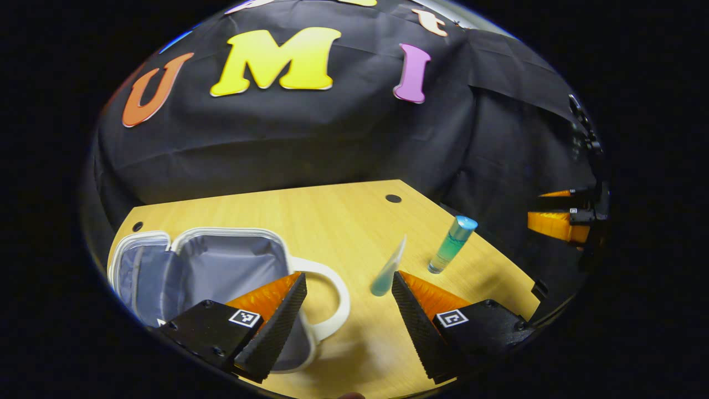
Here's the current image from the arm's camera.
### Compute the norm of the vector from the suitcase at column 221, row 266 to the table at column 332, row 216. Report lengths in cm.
around 29.2 cm

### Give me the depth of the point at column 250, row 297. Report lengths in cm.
around 8.3 cm

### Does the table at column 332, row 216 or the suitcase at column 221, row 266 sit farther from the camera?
the table

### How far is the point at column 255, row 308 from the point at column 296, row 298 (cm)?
around 3.7 cm

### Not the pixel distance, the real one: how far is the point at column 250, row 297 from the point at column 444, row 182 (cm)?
around 89.7 cm

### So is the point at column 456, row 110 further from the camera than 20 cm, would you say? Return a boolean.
true

